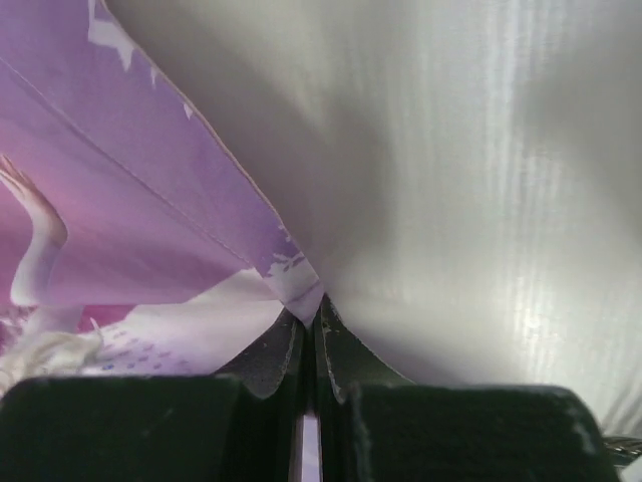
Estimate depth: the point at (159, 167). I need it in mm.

125 millimeters

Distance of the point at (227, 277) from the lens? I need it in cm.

14.5 centimeters

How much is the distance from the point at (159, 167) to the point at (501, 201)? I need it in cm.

10.8 centimeters

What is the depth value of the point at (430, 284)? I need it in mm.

148 millimeters

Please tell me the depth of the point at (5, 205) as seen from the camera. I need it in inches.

5.4 inches

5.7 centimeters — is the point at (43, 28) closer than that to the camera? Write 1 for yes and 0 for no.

0

